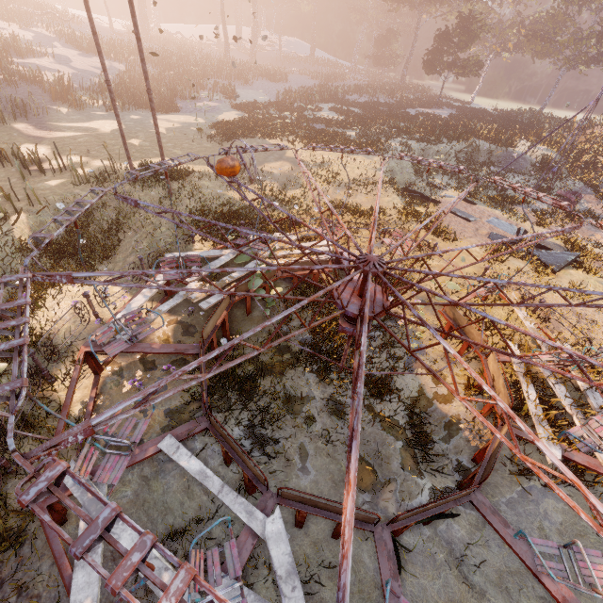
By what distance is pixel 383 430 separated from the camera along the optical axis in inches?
263

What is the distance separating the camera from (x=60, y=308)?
855cm

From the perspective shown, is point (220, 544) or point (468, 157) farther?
point (468, 157)

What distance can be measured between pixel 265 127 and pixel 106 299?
18296mm

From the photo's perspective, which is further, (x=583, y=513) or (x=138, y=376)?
(x=138, y=376)

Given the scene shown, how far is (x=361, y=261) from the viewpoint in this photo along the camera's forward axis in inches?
210

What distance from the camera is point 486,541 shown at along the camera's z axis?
17.7ft

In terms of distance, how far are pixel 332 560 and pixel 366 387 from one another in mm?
3367

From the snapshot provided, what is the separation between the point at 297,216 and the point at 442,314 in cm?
796

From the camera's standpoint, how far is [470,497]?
5137mm

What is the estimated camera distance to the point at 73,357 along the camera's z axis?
298 inches

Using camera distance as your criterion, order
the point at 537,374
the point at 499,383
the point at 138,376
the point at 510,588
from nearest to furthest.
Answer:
the point at 510,588
the point at 499,383
the point at 138,376
the point at 537,374

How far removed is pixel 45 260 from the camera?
10391 mm

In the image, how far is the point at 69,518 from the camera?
5.18 m

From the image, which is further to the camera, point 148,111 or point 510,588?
point 148,111

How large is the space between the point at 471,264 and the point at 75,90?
1232 inches

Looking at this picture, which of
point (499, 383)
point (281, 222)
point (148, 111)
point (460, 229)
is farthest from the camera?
point (148, 111)

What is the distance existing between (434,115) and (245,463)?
41.0 m

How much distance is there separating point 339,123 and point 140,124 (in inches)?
618

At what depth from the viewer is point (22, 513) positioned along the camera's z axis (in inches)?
201

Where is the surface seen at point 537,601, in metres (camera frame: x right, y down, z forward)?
(3.80, 4.84, 4.86)

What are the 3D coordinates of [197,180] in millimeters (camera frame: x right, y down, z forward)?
(-5093, -5923, 14750)

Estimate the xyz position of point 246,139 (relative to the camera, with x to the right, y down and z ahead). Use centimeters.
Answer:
(-378, -1107, 2066)
